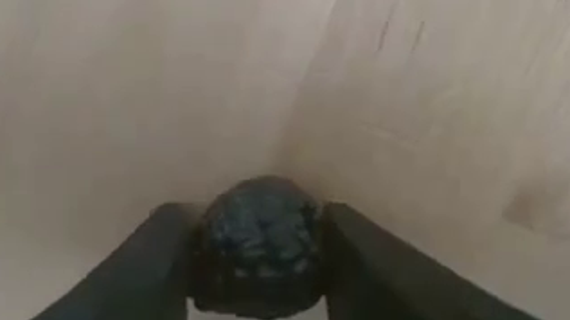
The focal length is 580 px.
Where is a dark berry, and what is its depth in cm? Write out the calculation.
Position in the image: (258, 248)
Edges: (255, 317), (261, 178)
Apparent span = sqrt((261 - 255)**2 + (317 - 178)**2) = 139 px
Real span ~ 2.3 cm
Depth = focal length * real span / apparent span = 580 * 2.3 / 139 = 9.6 cm
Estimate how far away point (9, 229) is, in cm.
10.3
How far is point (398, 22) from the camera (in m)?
0.101
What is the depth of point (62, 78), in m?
0.099
